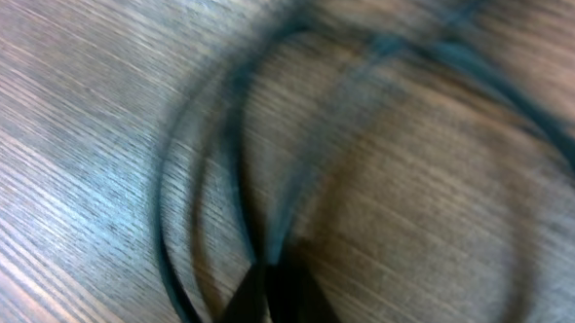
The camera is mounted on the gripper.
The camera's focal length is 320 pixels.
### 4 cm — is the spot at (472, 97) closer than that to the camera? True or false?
false

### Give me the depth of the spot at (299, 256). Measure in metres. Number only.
0.099

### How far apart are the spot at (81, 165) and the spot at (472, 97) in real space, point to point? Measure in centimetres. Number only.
13.1

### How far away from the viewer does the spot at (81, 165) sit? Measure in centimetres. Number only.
11.6

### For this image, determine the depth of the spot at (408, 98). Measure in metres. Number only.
0.086

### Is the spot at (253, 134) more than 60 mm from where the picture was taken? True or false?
true

